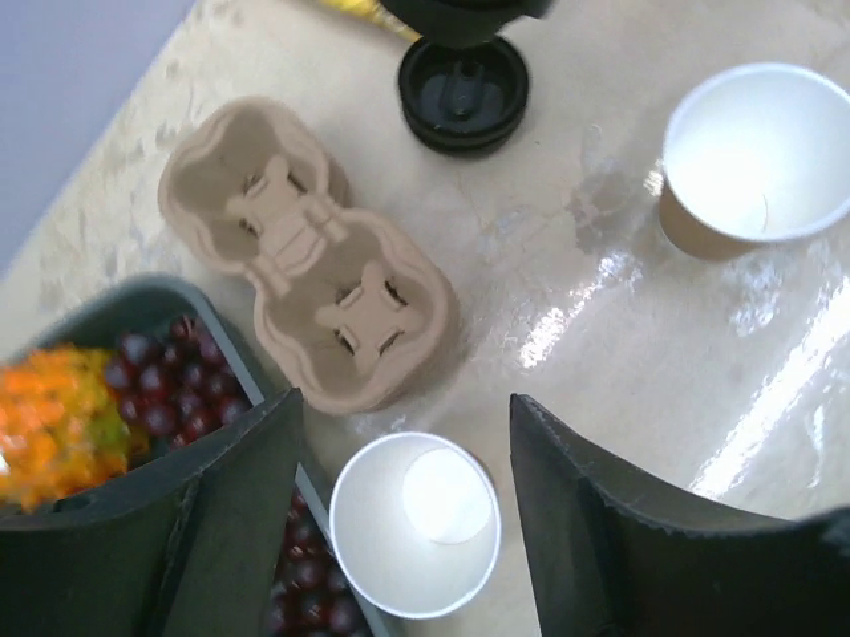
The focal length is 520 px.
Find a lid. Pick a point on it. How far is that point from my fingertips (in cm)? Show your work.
Where the fingertips would meet: at (404, 408), depth: about 14.8 cm
Lid: at (465, 96), depth: about 35.8 cm
Ahead = object depth - fingertip depth = 35.8 - 14.8 = 21.0 cm
Right of the fingertips: about 3.0 cm
Down from the fingertips: about -18.2 cm
Total distance = sqrt(ahead^2 + right^2 + down^2) = sqrt(21.0^2 + 3.0^2 + (-18.2)^2) = 28.0 cm
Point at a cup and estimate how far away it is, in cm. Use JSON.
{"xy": [757, 140], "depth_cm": 28.0}
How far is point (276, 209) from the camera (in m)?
0.361
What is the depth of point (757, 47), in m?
0.339
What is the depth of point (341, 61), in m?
0.413
